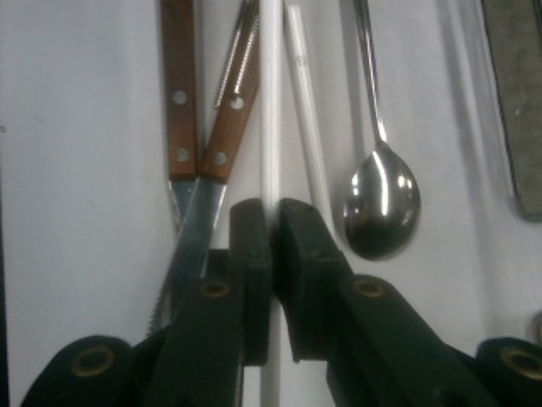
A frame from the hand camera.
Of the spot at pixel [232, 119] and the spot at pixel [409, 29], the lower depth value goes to the spot at pixel [232, 119].
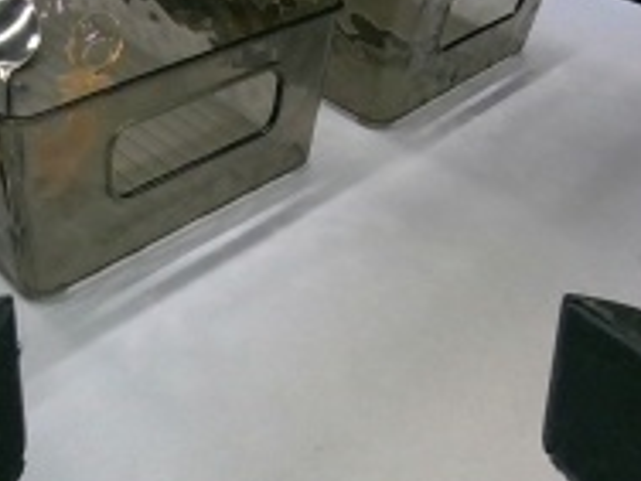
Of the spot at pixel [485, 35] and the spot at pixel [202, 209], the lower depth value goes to the spot at pixel [202, 209].
